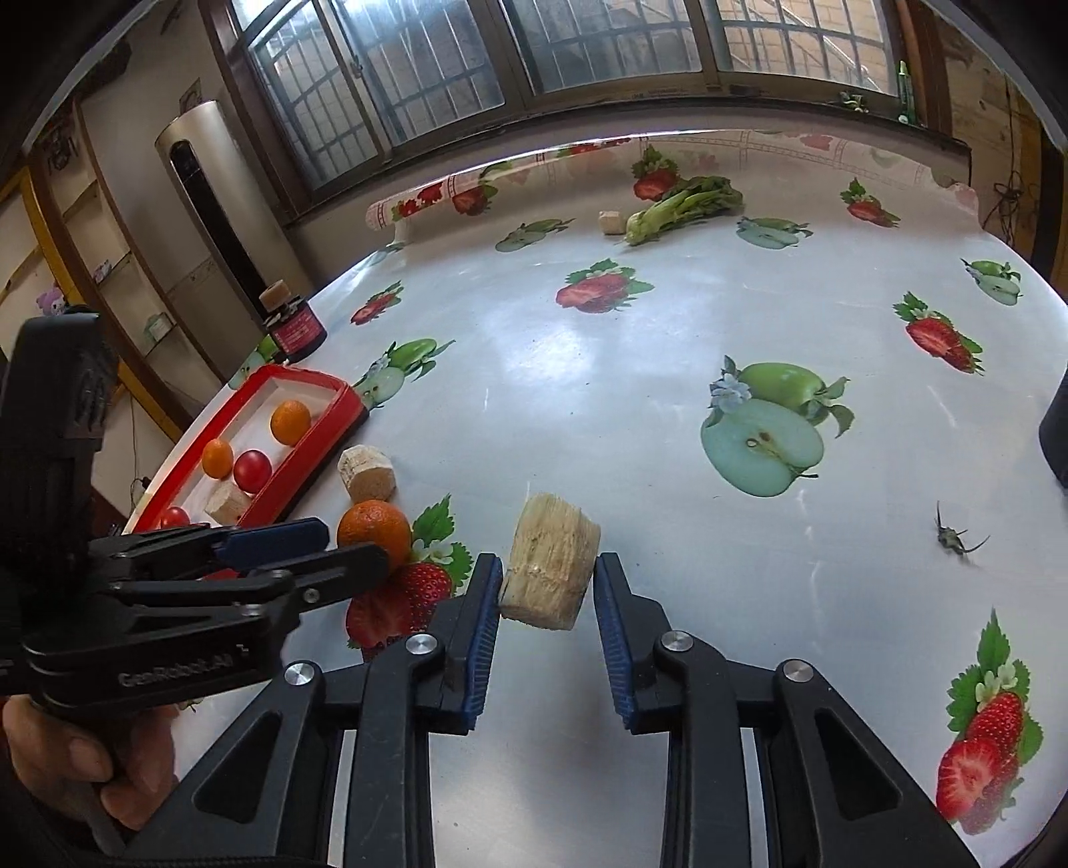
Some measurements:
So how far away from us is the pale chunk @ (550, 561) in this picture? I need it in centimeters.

About 10.7 cm

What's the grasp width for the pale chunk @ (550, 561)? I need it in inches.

About 0.9 in

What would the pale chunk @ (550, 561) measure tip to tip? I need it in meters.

About 0.036 m

